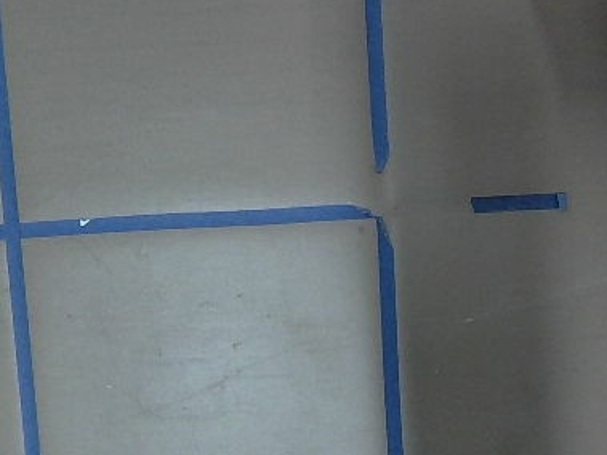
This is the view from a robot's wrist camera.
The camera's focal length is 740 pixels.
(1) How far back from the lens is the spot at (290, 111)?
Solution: Around 47.4 cm.
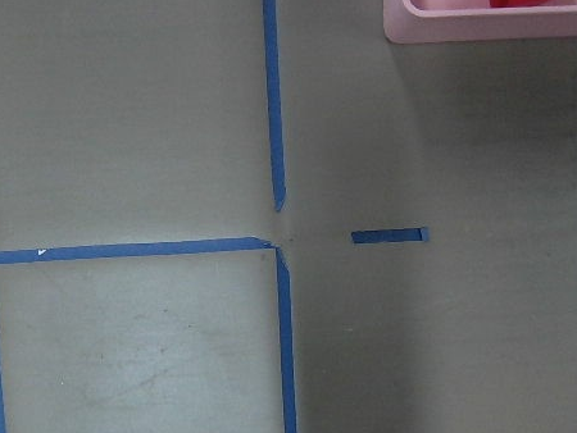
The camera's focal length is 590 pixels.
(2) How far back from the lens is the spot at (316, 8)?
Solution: Around 46.8 cm.
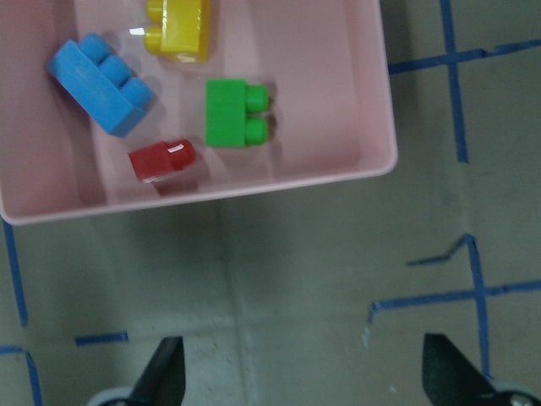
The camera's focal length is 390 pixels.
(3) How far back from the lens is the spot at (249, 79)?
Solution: Around 39.8 cm.
